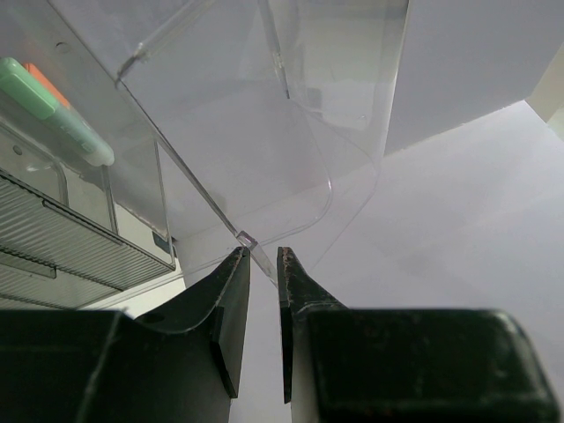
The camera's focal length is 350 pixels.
The depth of the mint-green marker at (18,84) is 258mm.
The lateral shift required before the jaws line up with the mint-green marker at (18,84) is 189mm left.
